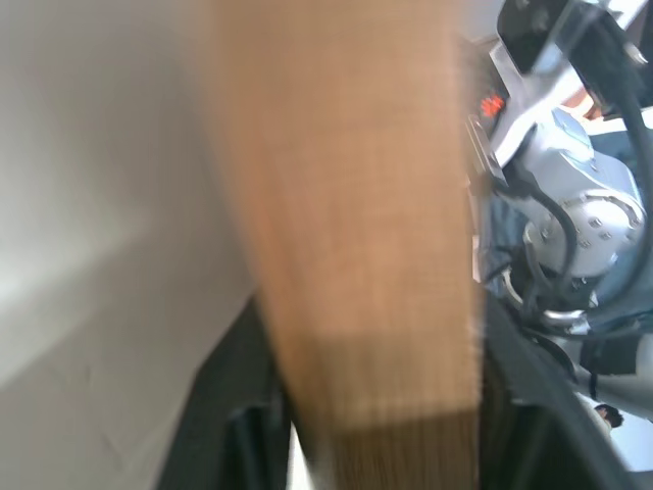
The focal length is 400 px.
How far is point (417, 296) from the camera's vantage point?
5.8cm

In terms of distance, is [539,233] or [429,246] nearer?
[429,246]

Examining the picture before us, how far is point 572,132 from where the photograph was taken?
0.227 m

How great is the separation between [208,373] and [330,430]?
0.070 feet

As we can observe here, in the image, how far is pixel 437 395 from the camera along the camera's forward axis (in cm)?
6.1

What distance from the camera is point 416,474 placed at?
0.065 metres

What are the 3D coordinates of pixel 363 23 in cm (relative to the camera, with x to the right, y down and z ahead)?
(0.5, -3.1, 5.5)

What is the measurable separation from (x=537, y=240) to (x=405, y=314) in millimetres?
249

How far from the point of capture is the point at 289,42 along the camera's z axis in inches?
2.26

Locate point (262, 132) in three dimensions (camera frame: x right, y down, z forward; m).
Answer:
(-0.010, -0.017, 0.060)

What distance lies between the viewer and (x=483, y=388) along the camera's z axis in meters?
0.062

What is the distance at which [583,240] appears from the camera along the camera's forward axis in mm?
255

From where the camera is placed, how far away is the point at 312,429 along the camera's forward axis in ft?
0.213

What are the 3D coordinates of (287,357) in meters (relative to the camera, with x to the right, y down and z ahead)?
(-0.006, 0.017, 0.063)

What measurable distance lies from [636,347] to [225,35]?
348 mm

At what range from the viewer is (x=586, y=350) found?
304mm

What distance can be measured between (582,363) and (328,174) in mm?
337

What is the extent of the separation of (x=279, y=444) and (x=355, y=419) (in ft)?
0.044

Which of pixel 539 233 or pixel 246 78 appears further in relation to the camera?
pixel 539 233

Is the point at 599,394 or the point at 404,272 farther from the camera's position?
the point at 599,394
